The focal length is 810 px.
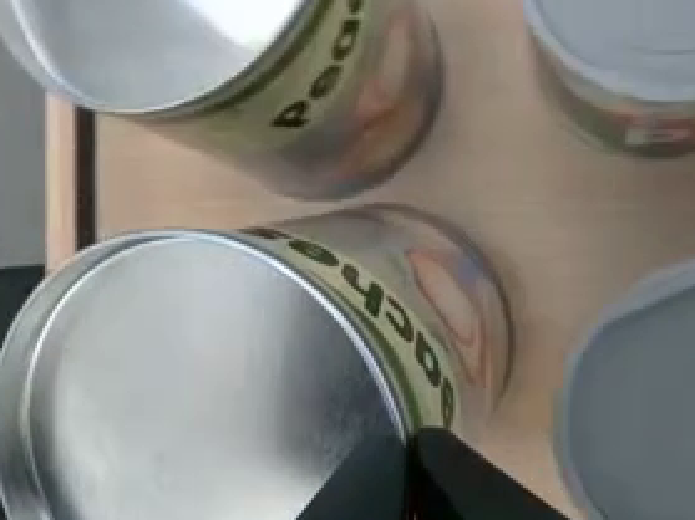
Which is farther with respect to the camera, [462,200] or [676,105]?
[462,200]

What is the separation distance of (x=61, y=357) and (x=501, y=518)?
0.08 metres

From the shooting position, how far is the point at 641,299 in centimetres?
15.1

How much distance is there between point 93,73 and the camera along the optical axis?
140 millimetres

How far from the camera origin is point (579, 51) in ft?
0.53

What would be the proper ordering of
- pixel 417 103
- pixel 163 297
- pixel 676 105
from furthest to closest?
pixel 417 103 > pixel 676 105 > pixel 163 297

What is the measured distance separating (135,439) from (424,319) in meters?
0.05

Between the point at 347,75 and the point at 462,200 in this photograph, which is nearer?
the point at 347,75

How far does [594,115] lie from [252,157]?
0.248 ft

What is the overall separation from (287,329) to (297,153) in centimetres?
6.5

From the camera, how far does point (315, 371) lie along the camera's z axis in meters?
0.12

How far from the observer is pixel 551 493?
0.21 m

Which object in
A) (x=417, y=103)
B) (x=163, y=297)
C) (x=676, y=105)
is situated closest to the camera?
(x=163, y=297)

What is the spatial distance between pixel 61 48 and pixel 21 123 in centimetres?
123.5

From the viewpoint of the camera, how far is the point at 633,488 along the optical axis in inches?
5.96

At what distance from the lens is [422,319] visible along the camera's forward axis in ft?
0.46

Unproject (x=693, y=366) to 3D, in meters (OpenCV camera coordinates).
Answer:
(0.065, 0.020, 0.151)

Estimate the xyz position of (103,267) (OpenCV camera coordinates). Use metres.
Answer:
(-0.039, 0.001, 0.127)

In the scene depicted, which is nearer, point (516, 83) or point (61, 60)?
point (61, 60)

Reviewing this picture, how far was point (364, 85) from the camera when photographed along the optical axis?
0.560ft

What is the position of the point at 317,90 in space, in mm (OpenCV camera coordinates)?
(-6, -32, 156)

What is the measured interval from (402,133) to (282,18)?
0.258ft

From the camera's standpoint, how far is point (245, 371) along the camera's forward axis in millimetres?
122
